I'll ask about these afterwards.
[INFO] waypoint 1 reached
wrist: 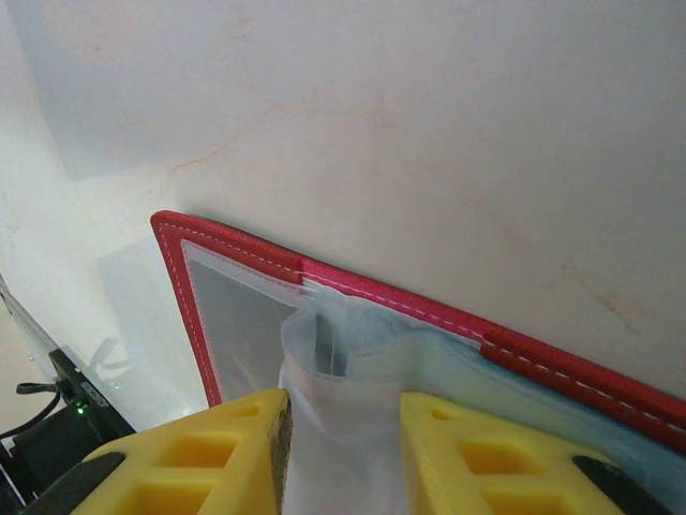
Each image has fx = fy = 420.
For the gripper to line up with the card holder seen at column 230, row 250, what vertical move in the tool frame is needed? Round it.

2 centimeters up

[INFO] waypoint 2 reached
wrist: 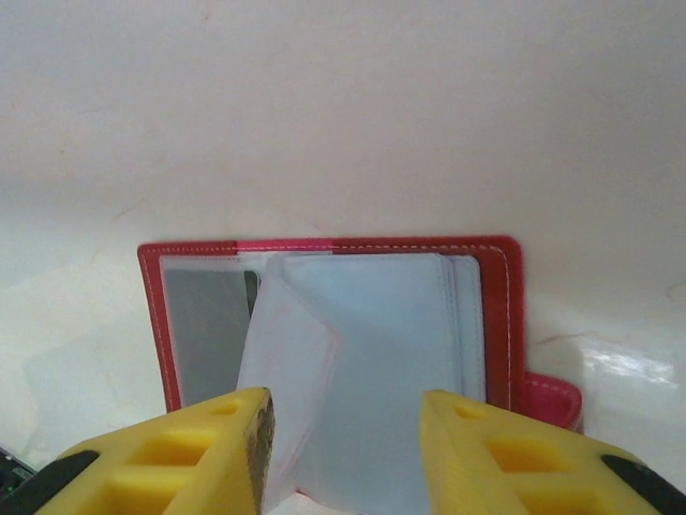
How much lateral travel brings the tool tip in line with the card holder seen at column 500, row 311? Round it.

4 centimeters right

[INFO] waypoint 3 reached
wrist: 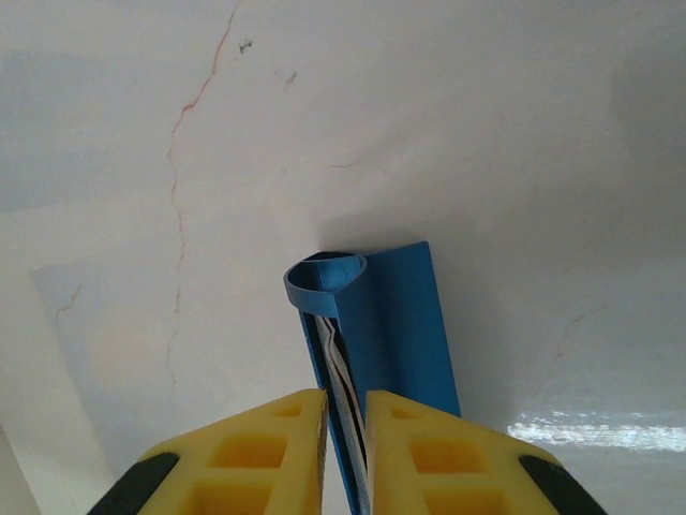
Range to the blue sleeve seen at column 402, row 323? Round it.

approximately 13 centimeters

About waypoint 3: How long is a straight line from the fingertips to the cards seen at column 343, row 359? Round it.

approximately 2 centimeters

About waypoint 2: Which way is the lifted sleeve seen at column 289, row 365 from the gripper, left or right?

left

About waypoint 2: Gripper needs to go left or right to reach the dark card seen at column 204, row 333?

left

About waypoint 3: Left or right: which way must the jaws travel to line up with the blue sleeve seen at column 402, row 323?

right

